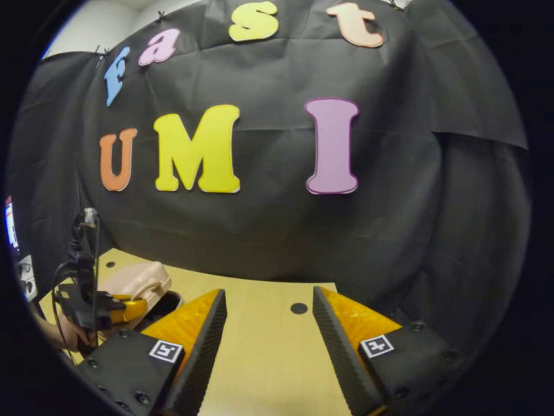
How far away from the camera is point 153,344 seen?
70 millimetres

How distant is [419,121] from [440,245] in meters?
0.522

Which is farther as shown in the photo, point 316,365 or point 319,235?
point 319,235

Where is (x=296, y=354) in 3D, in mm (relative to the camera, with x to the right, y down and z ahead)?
(58, 432, 476)

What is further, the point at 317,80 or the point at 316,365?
the point at 317,80

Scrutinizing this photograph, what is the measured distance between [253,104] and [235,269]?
0.666 m

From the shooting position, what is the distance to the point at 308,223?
74.0 centimetres

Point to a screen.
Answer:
[10,223]

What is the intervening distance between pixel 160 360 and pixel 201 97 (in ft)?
2.687

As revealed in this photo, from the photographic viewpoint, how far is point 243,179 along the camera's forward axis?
2.370 feet

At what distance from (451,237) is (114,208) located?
1.409 metres

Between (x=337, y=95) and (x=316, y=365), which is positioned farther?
(x=337, y=95)

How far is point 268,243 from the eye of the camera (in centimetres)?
78.0

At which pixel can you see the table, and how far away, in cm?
(267, 368), 42.6 cm

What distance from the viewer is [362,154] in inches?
26.38

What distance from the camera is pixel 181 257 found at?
0.847 meters

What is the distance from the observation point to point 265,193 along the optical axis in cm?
71.9

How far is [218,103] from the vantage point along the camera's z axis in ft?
2.198

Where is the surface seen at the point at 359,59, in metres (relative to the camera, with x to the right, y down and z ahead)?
(0.286, -0.571, 0.579)
